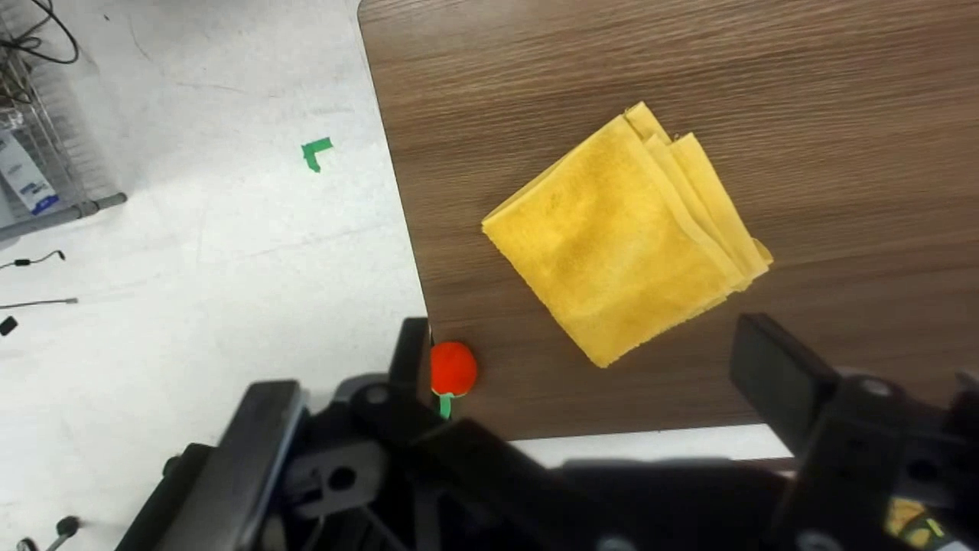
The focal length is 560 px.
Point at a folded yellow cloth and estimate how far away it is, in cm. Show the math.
Location: (619, 240)
Opposite edges: (544, 305), (717, 175)
Apparent size = √((717 − 544)² + (305 − 175)²) = 216 px
Real size ≈ 18.8 cm
Distance = focal length × real size / apparent size = 560 × 18.8 / 216 = 48.7 cm
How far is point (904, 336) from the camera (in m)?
0.496
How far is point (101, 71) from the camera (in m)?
1.260
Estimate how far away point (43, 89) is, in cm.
129.5
